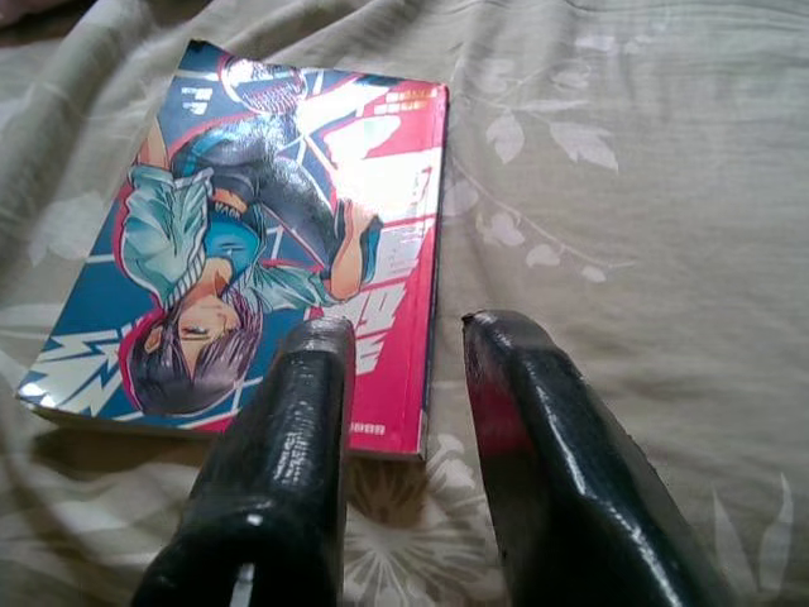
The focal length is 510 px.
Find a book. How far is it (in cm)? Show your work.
Pixel: (276, 201)
Edge pixels: (100, 230), (435, 263)
Span in the image = sqrt((435 - 100)**2 + (263 - 230)**2) = 337 px
Actual span ~ 15.0 cm
Distance = focal length * actual span / span in the image = 510 * 15.0 / 337 = 22.7 cm
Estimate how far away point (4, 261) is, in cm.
23.0
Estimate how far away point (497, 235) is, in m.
0.243
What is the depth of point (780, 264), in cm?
23.6
